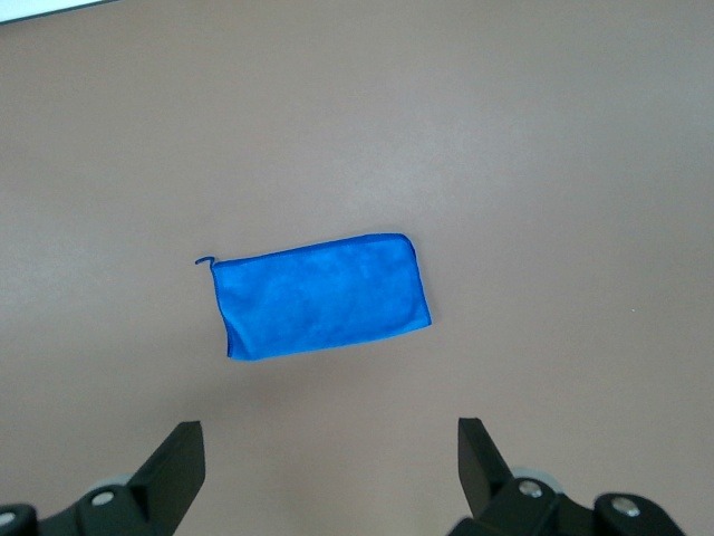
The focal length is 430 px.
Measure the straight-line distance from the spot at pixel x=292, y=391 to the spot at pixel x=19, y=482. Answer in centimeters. 43.0 centimeters.
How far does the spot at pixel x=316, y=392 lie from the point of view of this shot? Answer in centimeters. 63.5 centimeters.
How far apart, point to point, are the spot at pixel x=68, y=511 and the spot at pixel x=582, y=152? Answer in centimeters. 67.5 centimeters.
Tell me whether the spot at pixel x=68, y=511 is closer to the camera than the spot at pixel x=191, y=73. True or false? True.
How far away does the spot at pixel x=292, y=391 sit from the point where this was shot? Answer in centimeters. 63.4 centimeters.
